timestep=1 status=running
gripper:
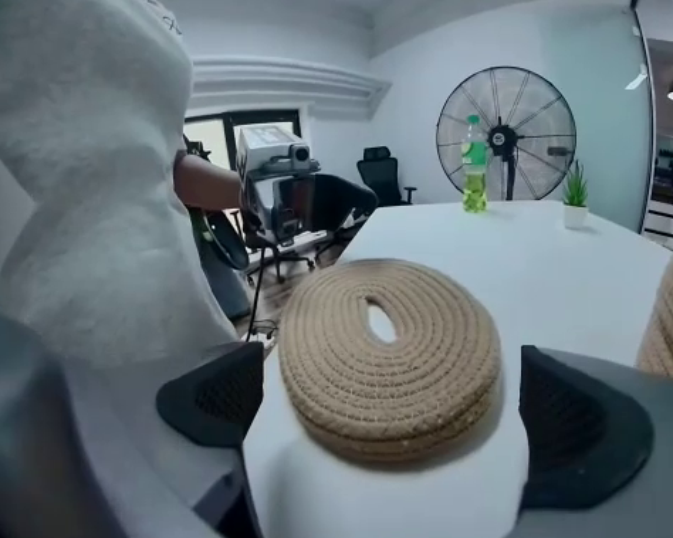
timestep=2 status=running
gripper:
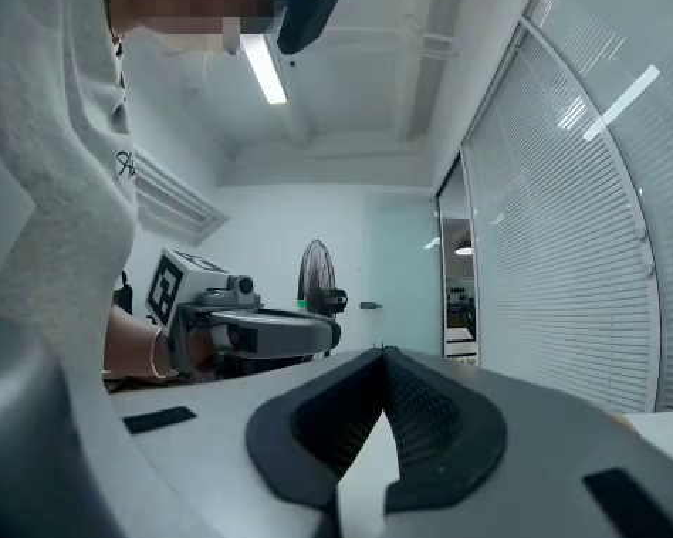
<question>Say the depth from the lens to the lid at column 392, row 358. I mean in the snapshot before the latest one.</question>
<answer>13.5 cm</answer>
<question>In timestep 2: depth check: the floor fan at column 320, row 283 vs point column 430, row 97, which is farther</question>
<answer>Point column 430, row 97</answer>
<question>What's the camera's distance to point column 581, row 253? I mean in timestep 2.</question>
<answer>42.4 cm</answer>
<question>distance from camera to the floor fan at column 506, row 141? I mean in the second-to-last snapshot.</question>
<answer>77.8 cm</answer>
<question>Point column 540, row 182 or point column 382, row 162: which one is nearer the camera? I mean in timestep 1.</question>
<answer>Point column 540, row 182</answer>
